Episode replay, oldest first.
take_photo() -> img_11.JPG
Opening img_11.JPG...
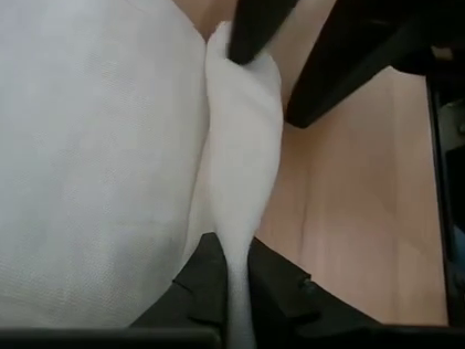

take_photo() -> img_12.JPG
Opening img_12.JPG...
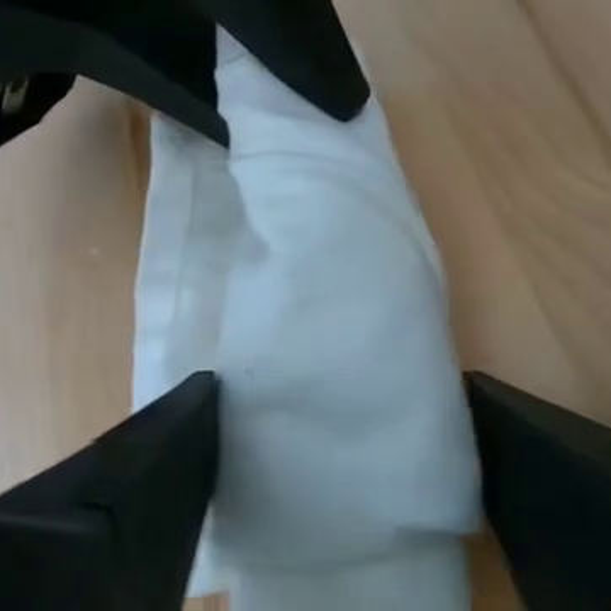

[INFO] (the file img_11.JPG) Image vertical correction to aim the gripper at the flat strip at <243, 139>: up
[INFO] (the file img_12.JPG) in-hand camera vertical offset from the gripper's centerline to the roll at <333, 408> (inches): 0.2 up
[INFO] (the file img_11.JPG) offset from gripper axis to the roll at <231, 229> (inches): 0.0 right, then 0.5 up
